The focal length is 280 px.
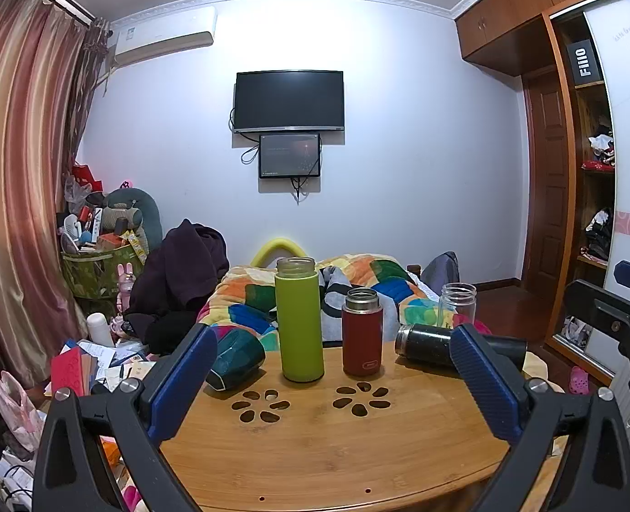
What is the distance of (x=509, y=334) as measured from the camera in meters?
1.450

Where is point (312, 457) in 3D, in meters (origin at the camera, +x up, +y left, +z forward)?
(-0.213, 0.006, 0.242)

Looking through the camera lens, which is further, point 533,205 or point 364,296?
point 533,205

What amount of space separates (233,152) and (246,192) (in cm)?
29.3

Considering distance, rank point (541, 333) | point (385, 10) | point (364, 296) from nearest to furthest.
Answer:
point (364, 296) → point (541, 333) → point (385, 10)

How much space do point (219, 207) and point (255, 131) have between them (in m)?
0.565

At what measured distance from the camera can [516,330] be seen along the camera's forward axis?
1.492 meters

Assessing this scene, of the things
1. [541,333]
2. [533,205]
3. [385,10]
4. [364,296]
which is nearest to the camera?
[364,296]

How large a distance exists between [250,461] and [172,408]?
0.763ft

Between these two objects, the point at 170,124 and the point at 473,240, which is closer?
the point at 170,124

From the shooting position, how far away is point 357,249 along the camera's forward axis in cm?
198.6

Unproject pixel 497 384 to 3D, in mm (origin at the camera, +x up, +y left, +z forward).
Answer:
(-42, -57, 68)

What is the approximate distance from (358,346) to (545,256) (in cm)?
236.7

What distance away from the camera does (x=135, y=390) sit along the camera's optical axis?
0.067 metres

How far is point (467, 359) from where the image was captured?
0.091m

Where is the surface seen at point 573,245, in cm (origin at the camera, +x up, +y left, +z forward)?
(4.2, -136.9, 101.9)

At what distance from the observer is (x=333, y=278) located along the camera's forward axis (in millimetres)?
823

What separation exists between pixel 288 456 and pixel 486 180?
2.392 m

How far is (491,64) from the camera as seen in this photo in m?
1.616

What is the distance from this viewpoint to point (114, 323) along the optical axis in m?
0.879

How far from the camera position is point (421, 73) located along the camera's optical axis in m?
1.701

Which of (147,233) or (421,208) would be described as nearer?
(147,233)

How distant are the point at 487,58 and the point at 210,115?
223.2 cm
